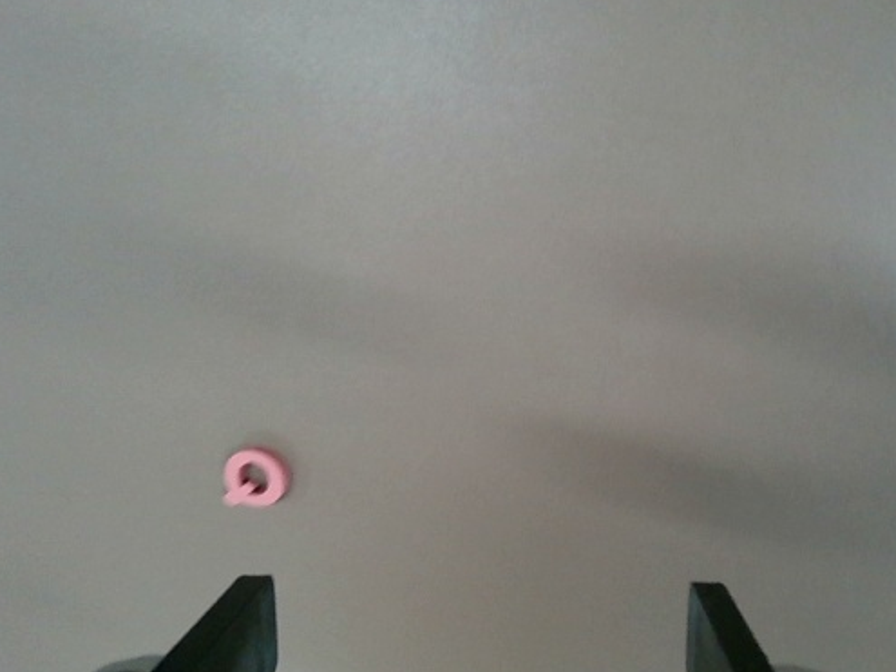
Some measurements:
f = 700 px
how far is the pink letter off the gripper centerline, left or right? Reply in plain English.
Best guess: 134 millimetres to the left.
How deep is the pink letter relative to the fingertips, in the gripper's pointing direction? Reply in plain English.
Roughly 205 millimetres.
